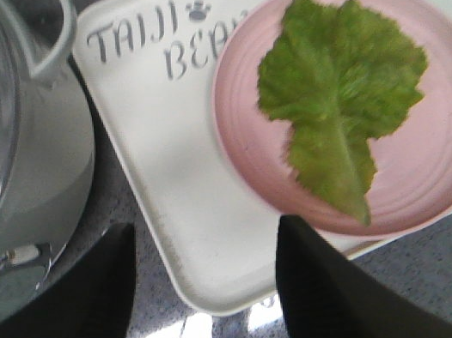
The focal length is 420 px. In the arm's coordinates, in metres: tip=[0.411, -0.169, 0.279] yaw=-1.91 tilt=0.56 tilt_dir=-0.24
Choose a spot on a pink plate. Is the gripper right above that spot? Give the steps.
Pink plate: at (430, 163)
Going straight down, the gripper lands at: (214, 226)
Gap right in the image: about 0.160 m
Gap up in the image: about 0.047 m
Image right, in the arm's axes = (cos(yaw), sin(yaw)) = (cos(-1.91), sin(-1.91)) = (-0.333, -0.943)
Image up, in the arm's axes = (-sin(yaw), cos(yaw)) = (0.943, -0.333)
Move = gap right * image right + gap up * image up = 0.160 * (-0.333, -0.943) + 0.047 * (0.943, -0.333) = (-0.009, -0.167) m
New position = tip + move = (0.411, -0.169) + (-0.009, -0.167) = (0.402, -0.336) m
Length of the move = sqrt((-0.009)^2 + (-0.167)^2) = 0.167 m
Lined up (within 0.02 m)? 0.167 >= 0.02, so no
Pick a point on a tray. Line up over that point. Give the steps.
Tray: at (150, 40)
Going straight down, the gripper lands at: (214, 226)
Gap right in the image: about -0.053 m
Gap up in the image: about 0.150 m
Image right, in the arm's axes = (cos(yaw), sin(yaw)) = (cos(-1.91), sin(-1.91)) = (-0.333, -0.943)
Image up, in the arm's axes = (-sin(yaw), cos(yaw)) = (0.943, -0.333)
Move = gap right * image right + gap up * image up = -0.053 * (-0.333, -0.943) + 0.150 * (0.943, -0.333) = (0.159, 0.000) m
New position = tip + move = (0.411, -0.169) + (0.159, 0.000) = (0.570, -0.169) m
Length of the move = sqrt(0.159^2 + 0.000^2) = 0.159 m
Lined up already (within 0.02 m)? 0.159 >= 0.02, so no
